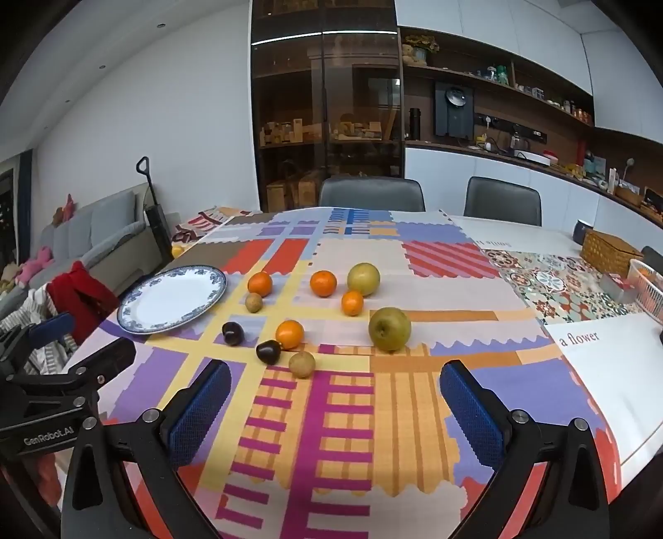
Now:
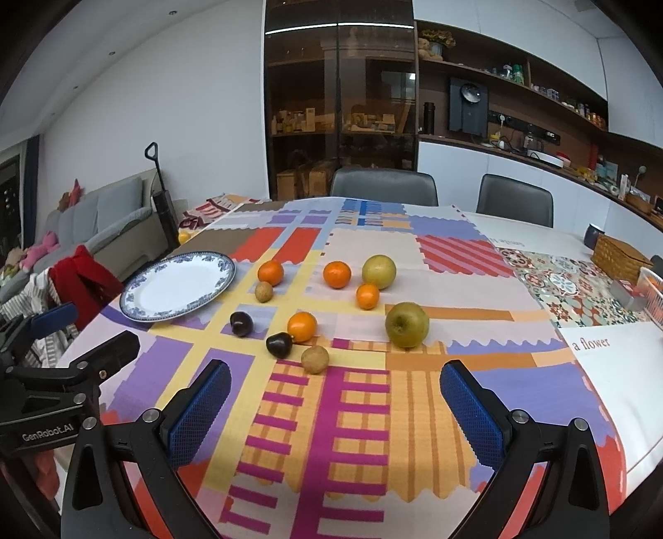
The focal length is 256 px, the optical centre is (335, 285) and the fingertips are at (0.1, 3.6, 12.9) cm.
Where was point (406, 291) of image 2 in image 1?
[391, 296]
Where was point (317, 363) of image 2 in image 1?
[304, 368]
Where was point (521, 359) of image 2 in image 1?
[505, 357]
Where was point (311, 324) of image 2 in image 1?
[298, 332]
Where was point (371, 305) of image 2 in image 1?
[356, 311]
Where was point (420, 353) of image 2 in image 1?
[404, 355]
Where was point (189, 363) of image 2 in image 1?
[185, 372]
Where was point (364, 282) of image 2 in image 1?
[349, 289]
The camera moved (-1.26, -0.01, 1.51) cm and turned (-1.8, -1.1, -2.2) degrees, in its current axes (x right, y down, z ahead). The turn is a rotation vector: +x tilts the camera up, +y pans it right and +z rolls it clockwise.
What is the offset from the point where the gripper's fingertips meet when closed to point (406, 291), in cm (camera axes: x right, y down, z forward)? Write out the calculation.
Same point in image 1: (391, 296)
Lens distortion: too large to triangulate
Depth by eye ≈ 36.8 cm
Right of the camera ≈ 10.5 cm
Down from the camera ≈ 0.8 cm
From the fingertips = (right, down, depth) - fingertips = (10.5, 0.8, 36.8) - (0.1, 3.6, 12.9) = (10.4, -2.8, 23.9) cm
Between the fingers? no
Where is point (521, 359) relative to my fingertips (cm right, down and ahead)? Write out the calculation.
Same point in image 1: (505, 357)
Lens distortion: too large to triangulate
Depth by eye ≈ 24.2 cm
Right of the camera ≈ 22.6 cm
Down from the camera ≈ 8.9 cm
From the fingertips = (right, down, depth) - fingertips = (22.6, 8.9, 24.2) - (0.1, 3.6, 12.9) = (22.5, 5.3, 11.3) cm
Between the fingers? no
